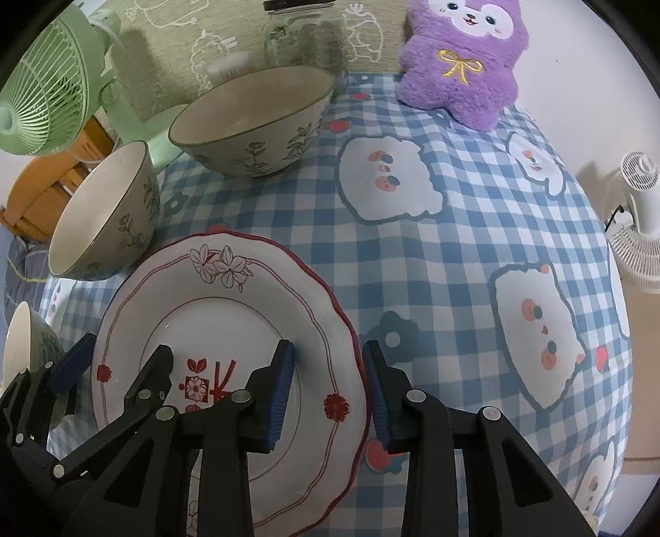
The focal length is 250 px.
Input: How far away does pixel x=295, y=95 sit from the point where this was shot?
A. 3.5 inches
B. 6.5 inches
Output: B.
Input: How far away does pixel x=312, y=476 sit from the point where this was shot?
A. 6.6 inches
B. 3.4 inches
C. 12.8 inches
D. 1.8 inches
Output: B.
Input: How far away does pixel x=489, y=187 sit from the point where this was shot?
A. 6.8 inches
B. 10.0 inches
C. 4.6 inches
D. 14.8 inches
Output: A.
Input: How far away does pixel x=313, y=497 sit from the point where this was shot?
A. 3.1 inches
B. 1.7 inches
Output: A.
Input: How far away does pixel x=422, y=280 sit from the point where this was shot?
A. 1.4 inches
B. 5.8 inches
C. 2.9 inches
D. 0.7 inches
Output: B.
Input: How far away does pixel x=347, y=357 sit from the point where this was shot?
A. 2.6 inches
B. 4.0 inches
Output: B.
